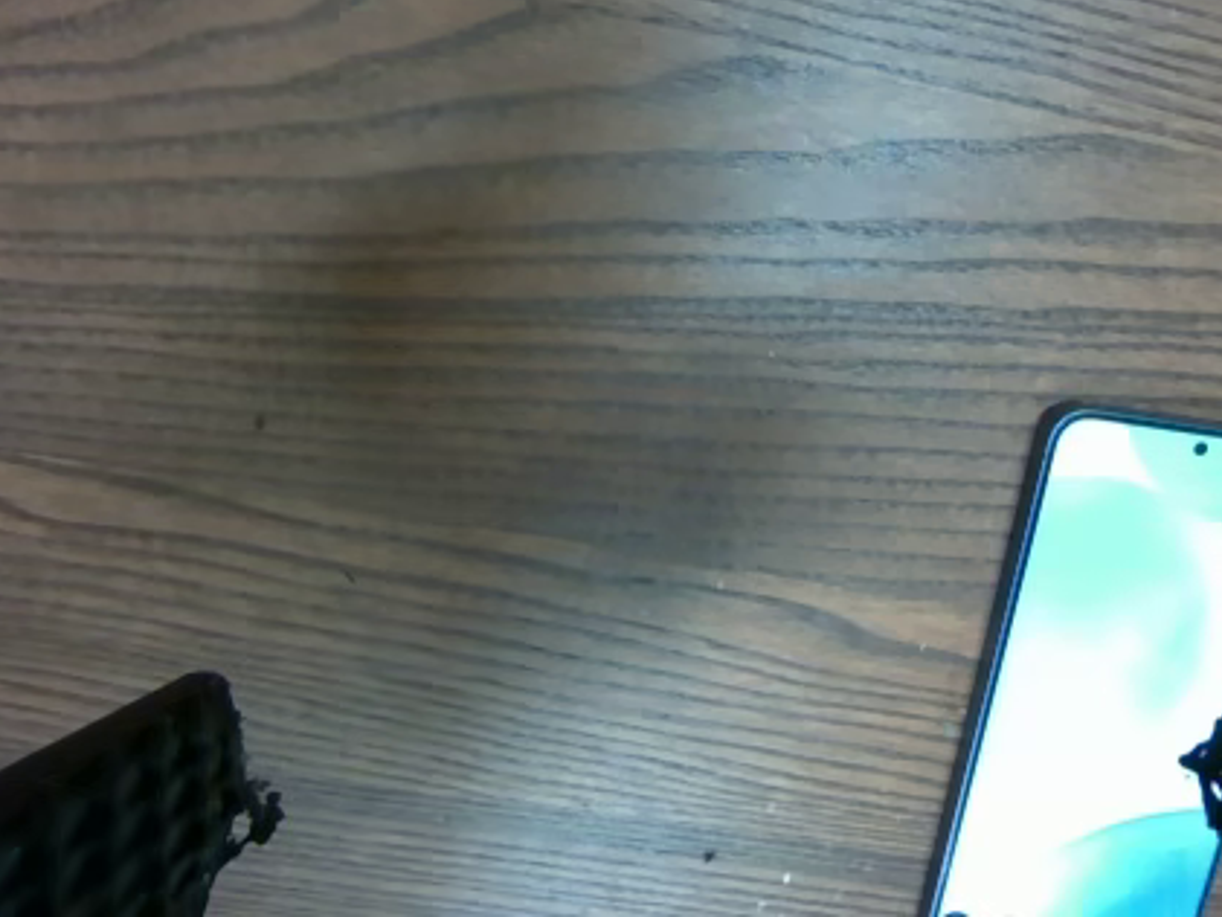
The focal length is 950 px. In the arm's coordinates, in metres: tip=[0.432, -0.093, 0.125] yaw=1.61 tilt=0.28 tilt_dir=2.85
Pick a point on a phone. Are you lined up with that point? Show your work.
Phone: pixel (1171, 520)
Where the gripper would land: (658, 433)
Error right in the image ≈ 0.124 m
Error up in the image ≈ -0.021 m
Image right, in the arm's axes = (cos(yaw), sin(yaw)) = (cos(1.61), sin(1.61)) = (-0.039, 0.999)
Image up, in the arm's axes = (-sin(yaw), cos(yaw)) = (-0.999, -0.039)
Move = error right × image right + error up × image up = 0.124 × (-0.039, 0.999) + (-0.021) × (-0.999, -0.039) = (0.016, 0.125) m
New position = tip + move = (0.432, -0.093) + (0.016, 0.125) = (0.448, 0.032) m
Distance to move = √(0.016² + 0.125²) = 0.126 m
Lined up (within 0.02 m)? 0.126 ≥ 0.02, so no
